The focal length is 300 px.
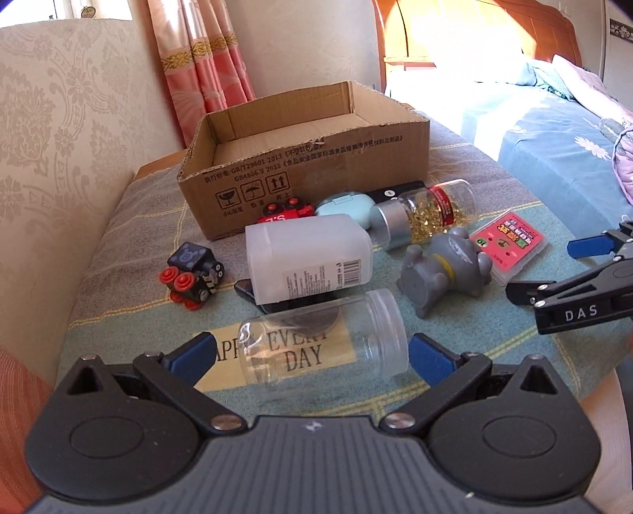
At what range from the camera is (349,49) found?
1216mm

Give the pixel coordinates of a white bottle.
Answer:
(309, 257)

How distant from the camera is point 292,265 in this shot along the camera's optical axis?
0.186 meters

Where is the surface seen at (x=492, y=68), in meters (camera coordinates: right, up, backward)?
(0.913, 1.005, -1.042)

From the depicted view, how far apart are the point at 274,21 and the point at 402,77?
672mm

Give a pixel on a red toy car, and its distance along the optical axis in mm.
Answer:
[283, 211], 271 mm

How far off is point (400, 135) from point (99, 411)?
296mm

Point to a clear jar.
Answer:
(325, 339)

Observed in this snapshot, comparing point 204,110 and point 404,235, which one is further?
point 204,110

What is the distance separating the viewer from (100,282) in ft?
0.889

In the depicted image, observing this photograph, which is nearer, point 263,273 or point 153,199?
point 263,273

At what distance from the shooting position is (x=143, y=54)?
1.823ft

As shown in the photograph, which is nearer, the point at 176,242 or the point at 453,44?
the point at 176,242

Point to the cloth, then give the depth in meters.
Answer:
(118, 253), 0.295 meters

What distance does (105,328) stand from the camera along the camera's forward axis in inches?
9.19

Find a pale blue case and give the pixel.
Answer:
[344,206]

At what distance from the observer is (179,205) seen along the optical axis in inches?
13.90

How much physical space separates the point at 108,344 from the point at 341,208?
25.5 centimetres

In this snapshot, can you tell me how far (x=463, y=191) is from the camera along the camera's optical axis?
8.90 inches

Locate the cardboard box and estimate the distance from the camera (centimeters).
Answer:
(309, 157), 25.5 centimeters

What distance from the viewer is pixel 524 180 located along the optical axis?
23.84 inches

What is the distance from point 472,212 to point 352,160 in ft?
0.398

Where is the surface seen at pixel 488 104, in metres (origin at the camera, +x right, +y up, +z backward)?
(0.620, 0.569, -0.792)
